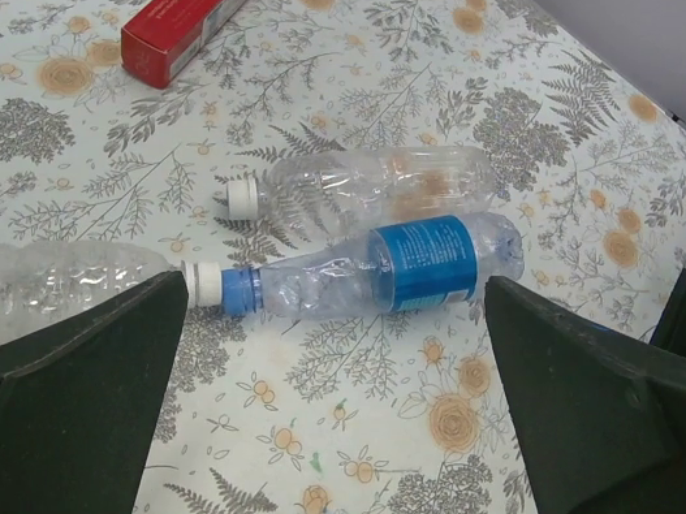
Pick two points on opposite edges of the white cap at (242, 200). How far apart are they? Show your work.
Real size ≈ 2.9 cm
Endpoints: (241, 180), (243, 219)
Size in pixels = √((243 - 241)² + (219 - 180)²) = 39 px
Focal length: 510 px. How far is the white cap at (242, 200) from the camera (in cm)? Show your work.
Depth = focal length × real size / size in pixels = 510 × 2.9 / 39 = 37.9 cm
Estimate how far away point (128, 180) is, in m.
0.39
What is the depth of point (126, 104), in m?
0.42
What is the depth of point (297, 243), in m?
0.41
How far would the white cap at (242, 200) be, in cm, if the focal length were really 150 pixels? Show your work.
Depth = focal length × real size / size in pixels = 150 × 2.9 / 39 = 11.2 cm
